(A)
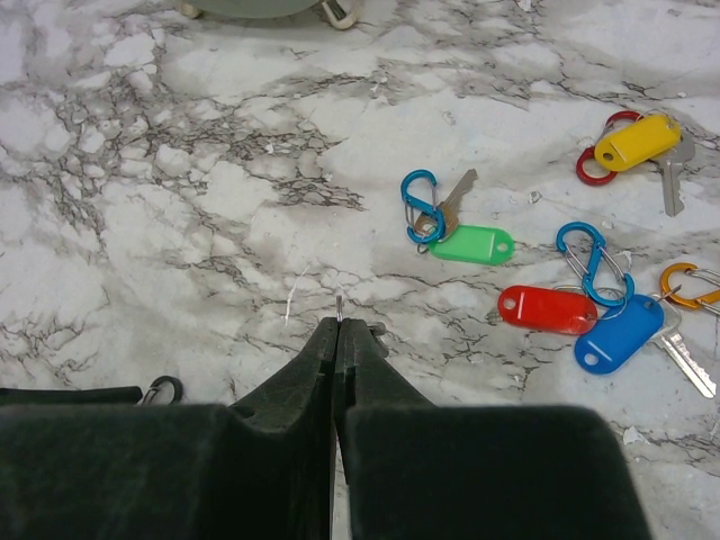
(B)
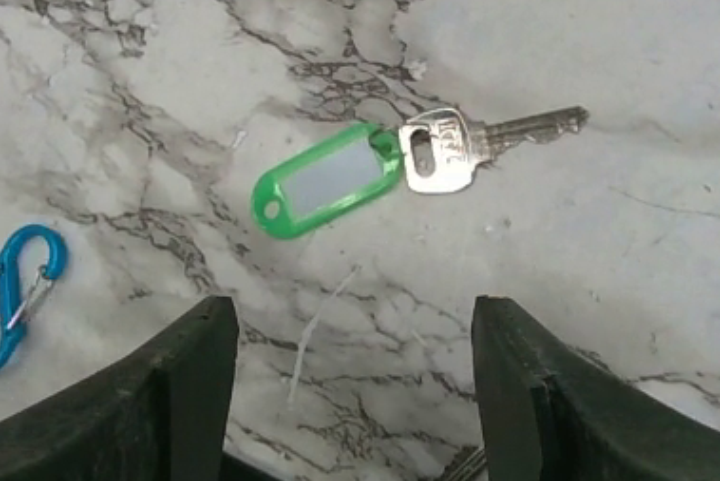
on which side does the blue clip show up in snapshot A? right
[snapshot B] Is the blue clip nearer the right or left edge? left
